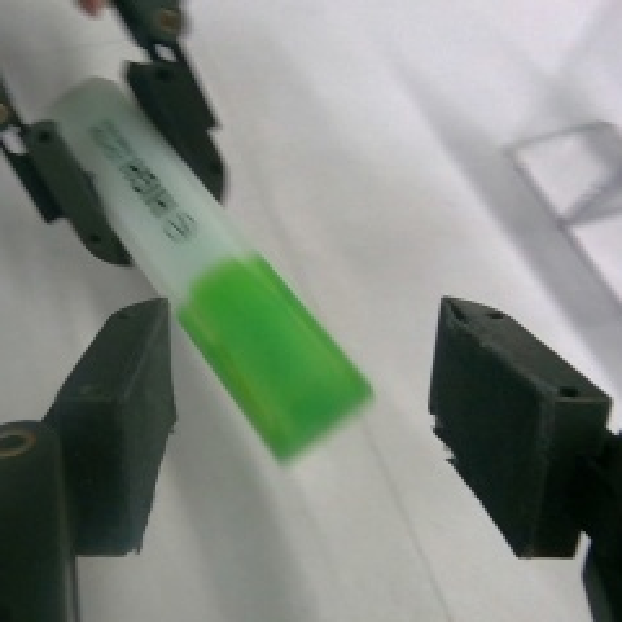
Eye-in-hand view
To fit around the green cap at (276,356), the fingers should spread 23 mm.
The actual length of the green cap at (276,356) is close to 42 mm.
From the viewpoint of this photo, the green cap at (276,356) is 116 mm away.
